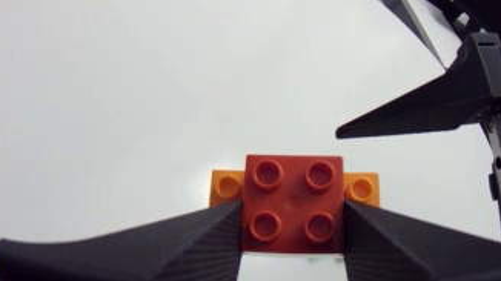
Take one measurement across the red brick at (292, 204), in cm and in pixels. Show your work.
Physical span ≈ 3.1 cm
Opposite edges: (292, 155), (292, 252)
Apparent span = 252 - 155 = 97 px
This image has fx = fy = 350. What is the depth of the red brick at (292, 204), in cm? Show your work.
Distance = focal length × physical span / apparent span = 350 × 3.1 / 97 = 11.2 cm
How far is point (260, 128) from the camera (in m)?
0.40
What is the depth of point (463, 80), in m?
0.15
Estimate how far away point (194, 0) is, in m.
0.48
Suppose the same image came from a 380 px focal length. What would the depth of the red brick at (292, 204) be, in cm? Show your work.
Distance = focal length × physical span / apparent span = 380 × 3.1 / 97 = 12.1 cm
